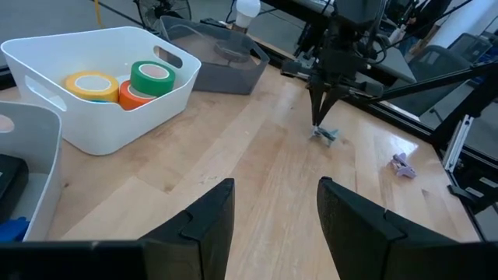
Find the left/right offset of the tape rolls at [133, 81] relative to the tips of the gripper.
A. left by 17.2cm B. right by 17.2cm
A
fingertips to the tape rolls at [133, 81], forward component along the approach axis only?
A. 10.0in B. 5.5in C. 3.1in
A
